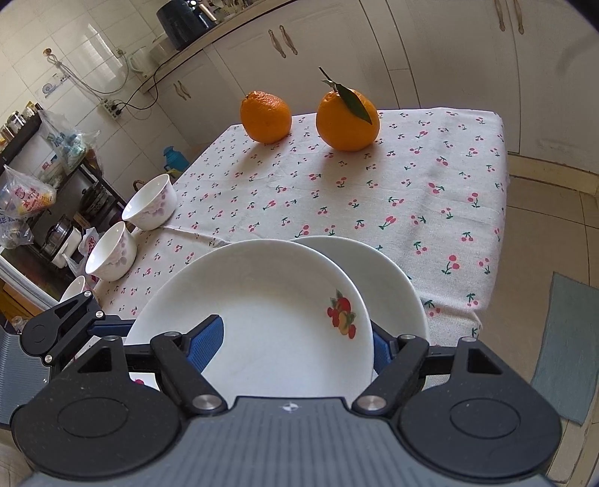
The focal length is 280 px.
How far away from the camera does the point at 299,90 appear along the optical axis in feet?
3.466

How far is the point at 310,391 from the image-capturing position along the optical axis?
13.4 centimetres

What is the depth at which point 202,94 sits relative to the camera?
4.471ft

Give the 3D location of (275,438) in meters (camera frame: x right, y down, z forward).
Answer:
(-0.003, 0.035, 0.046)

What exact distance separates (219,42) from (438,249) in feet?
4.331

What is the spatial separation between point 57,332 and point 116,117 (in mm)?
1855

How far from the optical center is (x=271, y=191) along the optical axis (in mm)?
353

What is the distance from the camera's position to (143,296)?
0.348 meters

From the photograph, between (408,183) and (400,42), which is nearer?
(408,183)

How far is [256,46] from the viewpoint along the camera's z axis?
929mm

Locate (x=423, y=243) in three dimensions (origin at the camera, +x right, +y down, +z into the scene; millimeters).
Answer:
(112, -11, 214)

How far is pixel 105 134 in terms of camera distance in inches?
55.96

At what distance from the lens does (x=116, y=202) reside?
1.352 metres

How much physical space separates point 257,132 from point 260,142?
26mm

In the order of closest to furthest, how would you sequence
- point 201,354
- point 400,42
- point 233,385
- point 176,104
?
point 201,354 → point 233,385 → point 400,42 → point 176,104

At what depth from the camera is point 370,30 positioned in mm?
664

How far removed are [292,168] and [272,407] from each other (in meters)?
0.347

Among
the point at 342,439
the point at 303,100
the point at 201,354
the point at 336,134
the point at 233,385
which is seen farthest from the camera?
the point at 303,100

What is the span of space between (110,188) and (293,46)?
1185 millimetres

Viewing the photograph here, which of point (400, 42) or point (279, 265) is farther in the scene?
point (400, 42)

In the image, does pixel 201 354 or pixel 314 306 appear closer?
pixel 201 354

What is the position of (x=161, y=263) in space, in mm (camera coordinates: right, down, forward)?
(-188, 9, 378)

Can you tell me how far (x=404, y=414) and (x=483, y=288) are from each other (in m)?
0.168
